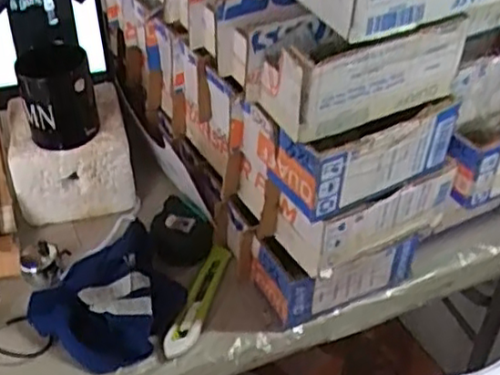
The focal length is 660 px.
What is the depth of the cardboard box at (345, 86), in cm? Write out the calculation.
Edge pixels: (250, 84), (456, 73)
True span across the view ≈ 16.7 cm
Span in pixels = √((456 − 250)² + (84 − 73)²) = 206 px
Depth = focal length × true span ÷ span in pixels = 660 × 16.7 ÷ 206 = 53.5 cm
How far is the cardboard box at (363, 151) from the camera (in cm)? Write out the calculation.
Edge pixels: (267, 176), (450, 140)
True span across the view ≈ 16.5 cm
Span in pixels = √((450 − 267)² + (176 − 140)²) = 187 px
Depth = focal length × true span ÷ span in pixels = 660 × 16.5 ÷ 187 = 58.2 cm
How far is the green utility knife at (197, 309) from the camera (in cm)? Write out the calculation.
Edge pixels: (226, 248), (169, 359)
True span across the view ≈ 13.2 cm
Span in pixels = √((226 − 169)² + (359 − 248)²) = 125 px
Depth = focal length × true span ÷ span in pixels = 660 × 13.2 ÷ 125 = 69.7 cm
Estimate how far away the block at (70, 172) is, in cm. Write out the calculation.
Edge pixels: (20, 97), (42, 225)
True span across the view ≈ 16.3 cm
Span in pixels = √((42 − 20)² + (225 − 97)²) = 130 px
Depth = focal length × true span ÷ span in pixels = 660 × 16.3 ÷ 130 = 82.8 cm
